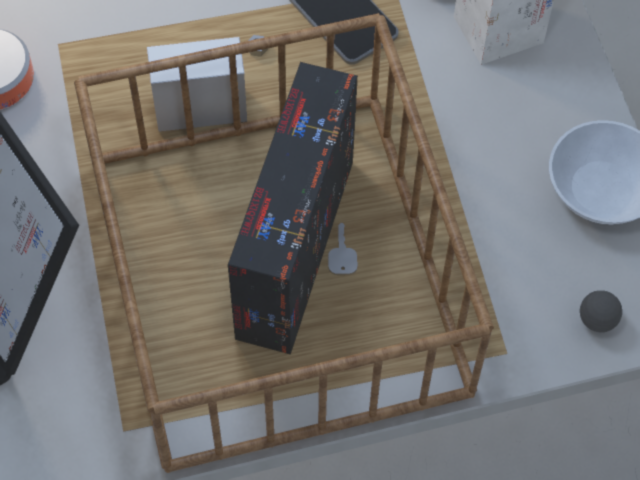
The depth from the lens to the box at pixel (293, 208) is 1.29 m.
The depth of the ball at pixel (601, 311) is 1.38 m.
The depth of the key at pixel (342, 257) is 1.44 m.
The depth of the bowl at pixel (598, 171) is 1.49 m.
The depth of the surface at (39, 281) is 1.29 m.
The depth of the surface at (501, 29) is 1.51 m.
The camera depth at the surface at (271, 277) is 1.27 m.
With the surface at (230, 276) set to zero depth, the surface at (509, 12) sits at 0.20 m.
